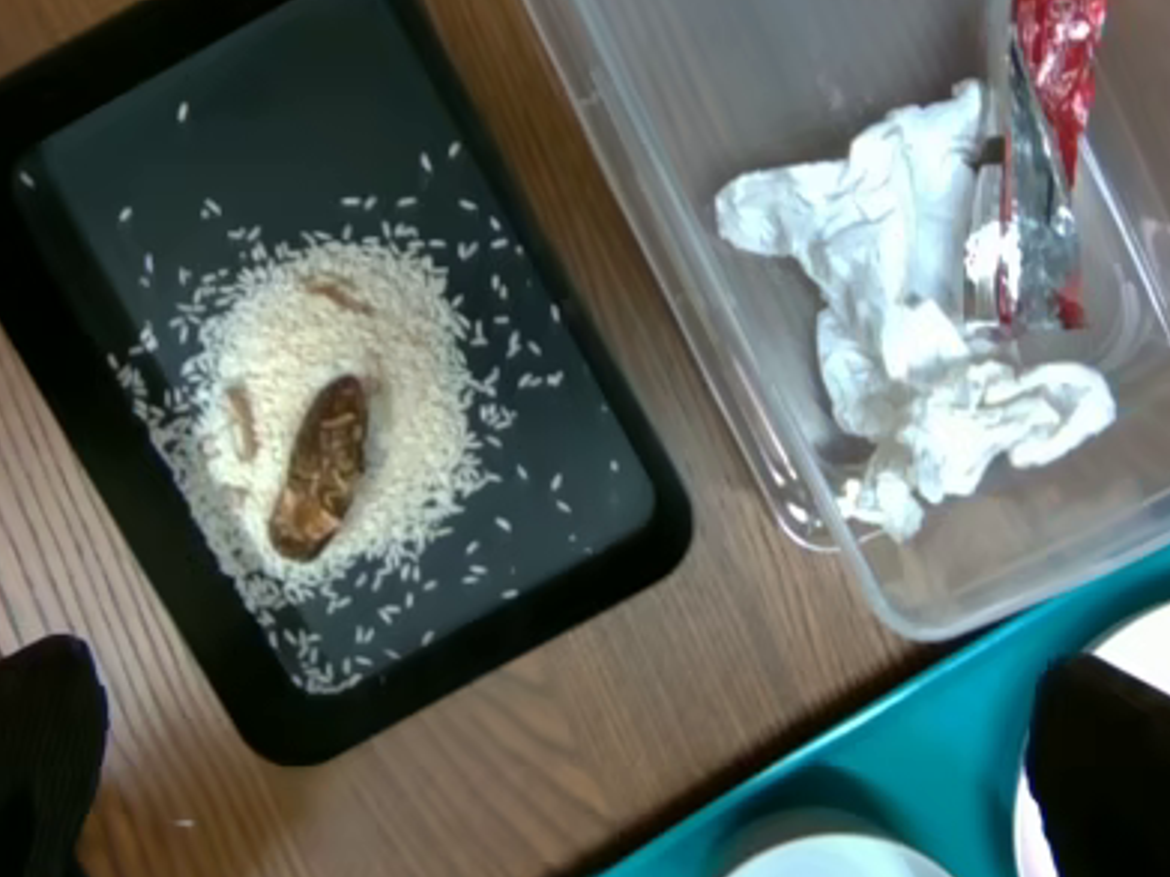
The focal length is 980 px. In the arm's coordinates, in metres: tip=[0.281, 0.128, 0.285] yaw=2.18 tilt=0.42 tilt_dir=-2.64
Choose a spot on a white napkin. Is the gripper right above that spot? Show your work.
White napkin: pixel (863, 214)
Spot straight below the gripper: (533, 408)
Gap right in the image ≈ 0.112 m
Gap up in the image ≈ 0.073 m
Image right, in the arm's axes = (cos(yaw), sin(yaw)) = (cos(2.18), sin(2.18)) = (-0.572, 0.820)
Image up, in the arm's axes = (-sin(yaw), cos(yaw)) = (-0.820, -0.572)
Move = gap right × image right + gap up × image up = 0.112 × (-0.572, 0.820) + 0.073 × (-0.820, -0.572) = (-0.124, 0.050) m
Goal = tip + move = (0.281, 0.128) + (-0.124, 0.050) = (0.157, 0.178) m
Length of the move = √((-0.124)² + 0.050²) = 0.134 m
Lined up (within 0.02 m)? 0.134 ≥ 0.02, so no
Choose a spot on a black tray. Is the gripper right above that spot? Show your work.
Black tray: pixel (258, 97)
Spot straight below the gripper: (533, 408)
Gap right in the image ≈ -0.108 m
Gap up in the image ≈ 0.120 m
Image right, in the arm's axes = (cos(yaw), sin(yaw)) = (cos(2.18), sin(2.18)) = (-0.572, 0.820)
Image up, in the arm's axes = (-sin(yaw), cos(yaw)) = (-0.820, -0.572)
Move = gap right × image right + gap up × image up = -0.108 × (-0.572, 0.820) + 0.120 × (-0.820, -0.572) = (-0.037, -0.157) m
Goal = tip + move = (0.281, 0.128) + (-0.037, -0.157) = (0.244, -0.029) m
Length of the move = √((-0.037)² + (-0.157)²) = 0.161 m
Lined up (within 0.02 m)? 0.161 ≥ 0.02, so no
